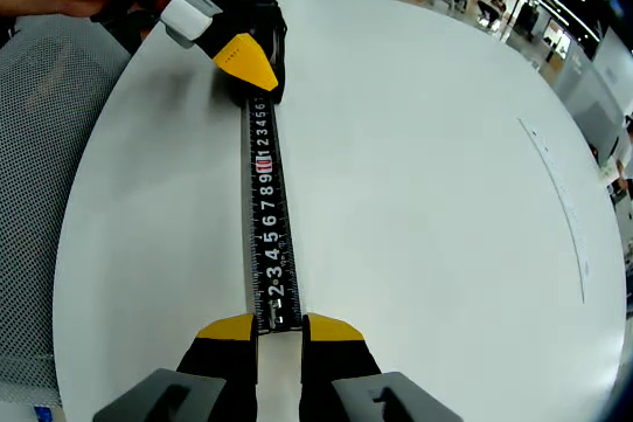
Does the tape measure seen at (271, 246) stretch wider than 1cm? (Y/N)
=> Y
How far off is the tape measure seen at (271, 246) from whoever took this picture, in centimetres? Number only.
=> 12.7
